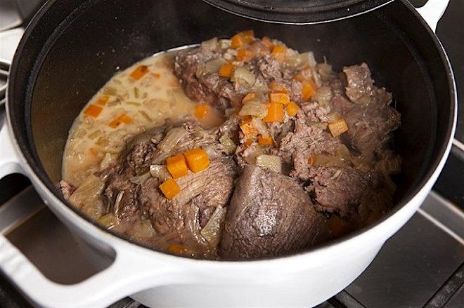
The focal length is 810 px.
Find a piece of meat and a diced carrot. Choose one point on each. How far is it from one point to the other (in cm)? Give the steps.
Piece of meat: pixel (184, 204), depth ≈ 46.7 cm
Diced carrot: pixel (197, 159), depth ≈ 47.5 cm
Offset across the image ≈ 2.7 cm
Depth offset = 47.5 − 46.7 = 0.8 cm
Straight-line distance = √(offset across the image² + depth offset²) = √(2.7² + 0.8²) = 2.8 cm
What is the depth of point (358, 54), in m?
0.556
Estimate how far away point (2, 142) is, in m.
0.404
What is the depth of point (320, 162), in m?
0.501
